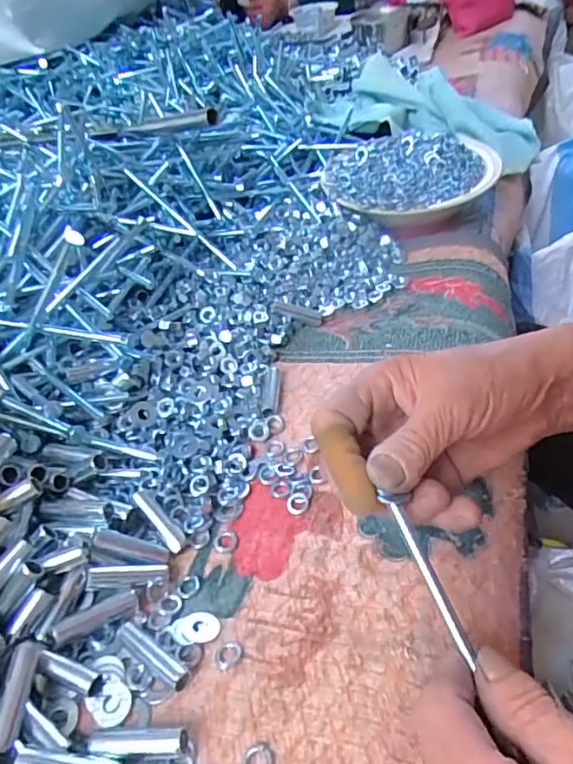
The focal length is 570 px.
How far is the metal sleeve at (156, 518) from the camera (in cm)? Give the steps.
Endpoints: (137, 491), (181, 551)
True size ≈ 4.3 cm
Size in pixels = √((181 − 137)² + (551 − 491)²) = 74 px
Depth = focal length × true size / size in pixels = 570 × 4.3 / 74 = 33.1 cm
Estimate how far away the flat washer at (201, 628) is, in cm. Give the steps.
Endpoints: (177, 628), (221, 628)
True size ≈ 2.2 cm
Size in pixels = 221 − 177 = 44 px
Depth = focal length × true size / size in pixels = 570 × 2.2 / 44 = 28.5 cm
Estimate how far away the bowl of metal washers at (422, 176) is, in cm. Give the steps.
Endpoints: (324, 193), (501, 160)
True size ≈ 18.5 cm
Size in pixels = √((501 − 324)² + (193 − 160)²) = 180 px
Depth = focal length × true size / size in pixels = 570 × 18.5 / 180 = 58.6 cm
